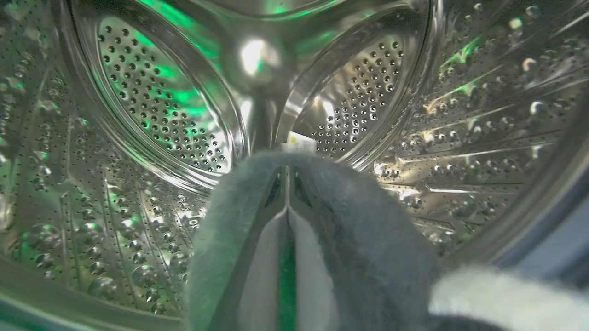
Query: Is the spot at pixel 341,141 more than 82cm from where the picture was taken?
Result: no
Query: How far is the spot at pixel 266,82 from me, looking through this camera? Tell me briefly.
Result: The camera is 34.1cm from the spot at pixel 266,82.
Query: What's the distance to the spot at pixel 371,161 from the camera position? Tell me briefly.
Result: The spot at pixel 371,161 sits about 40.9cm away.
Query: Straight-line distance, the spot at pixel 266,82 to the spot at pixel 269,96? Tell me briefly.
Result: It's about 2.3cm.
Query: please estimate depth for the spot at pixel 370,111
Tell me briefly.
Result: It's about 41.4cm away.
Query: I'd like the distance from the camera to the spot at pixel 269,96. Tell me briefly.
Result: About 34.5cm.
